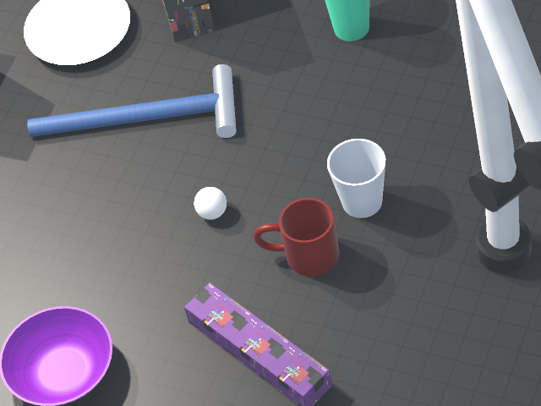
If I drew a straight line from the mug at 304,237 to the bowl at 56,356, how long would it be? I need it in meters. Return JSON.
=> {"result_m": 0.35}
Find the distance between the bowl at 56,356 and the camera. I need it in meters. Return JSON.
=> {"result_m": 2.16}
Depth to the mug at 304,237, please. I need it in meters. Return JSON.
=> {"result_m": 2.22}
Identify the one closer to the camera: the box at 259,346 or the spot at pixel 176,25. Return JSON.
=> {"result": "box at 259,346"}
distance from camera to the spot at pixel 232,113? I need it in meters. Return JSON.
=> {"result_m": 2.33}
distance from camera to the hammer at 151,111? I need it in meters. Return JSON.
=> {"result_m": 2.35}
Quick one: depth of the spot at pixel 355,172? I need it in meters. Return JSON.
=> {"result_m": 2.24}
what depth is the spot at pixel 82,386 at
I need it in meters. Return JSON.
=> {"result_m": 2.13}
